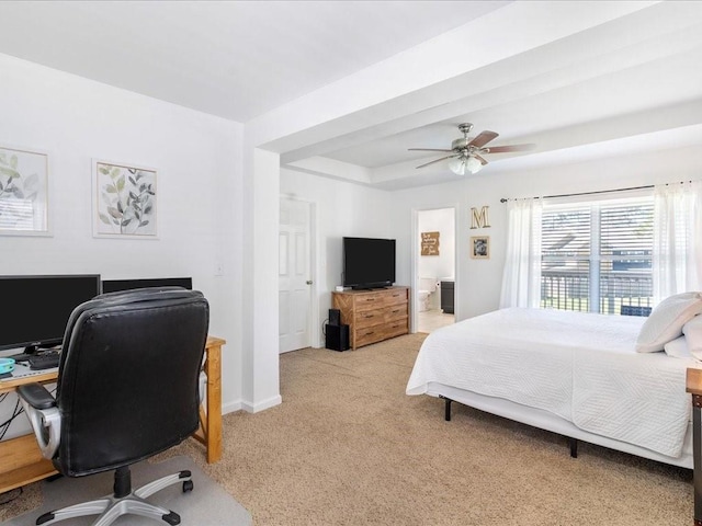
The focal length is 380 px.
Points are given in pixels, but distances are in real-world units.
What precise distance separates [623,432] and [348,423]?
1741 millimetres

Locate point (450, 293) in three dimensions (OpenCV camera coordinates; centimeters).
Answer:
(214, 65, 809)

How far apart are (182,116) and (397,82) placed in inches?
68.5

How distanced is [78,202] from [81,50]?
89 cm

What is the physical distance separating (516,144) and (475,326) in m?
2.22

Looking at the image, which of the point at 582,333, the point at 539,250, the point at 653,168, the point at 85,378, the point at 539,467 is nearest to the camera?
the point at 85,378

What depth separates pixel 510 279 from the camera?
485cm

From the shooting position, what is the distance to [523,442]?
256 cm

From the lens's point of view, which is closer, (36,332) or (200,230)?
(36,332)

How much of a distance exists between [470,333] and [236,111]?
8.25ft

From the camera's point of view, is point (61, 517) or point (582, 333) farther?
point (582, 333)

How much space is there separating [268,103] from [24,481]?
2690 millimetres

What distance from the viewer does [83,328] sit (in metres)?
1.34

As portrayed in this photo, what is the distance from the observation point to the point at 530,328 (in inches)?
120

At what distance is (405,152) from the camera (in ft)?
15.1

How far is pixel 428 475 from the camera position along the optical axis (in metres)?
2.17

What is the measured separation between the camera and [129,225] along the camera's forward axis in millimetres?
2621

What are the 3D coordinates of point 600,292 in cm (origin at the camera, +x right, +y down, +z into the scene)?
(294, 34, 441)

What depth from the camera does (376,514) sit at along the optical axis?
6.04 ft

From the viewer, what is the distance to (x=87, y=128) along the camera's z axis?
8.03 ft

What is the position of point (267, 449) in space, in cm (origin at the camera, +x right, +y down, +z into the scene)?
(-55, 124, 248)

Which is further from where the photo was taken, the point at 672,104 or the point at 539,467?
the point at 672,104

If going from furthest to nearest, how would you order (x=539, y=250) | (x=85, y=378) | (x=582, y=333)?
1. (x=539, y=250)
2. (x=582, y=333)
3. (x=85, y=378)
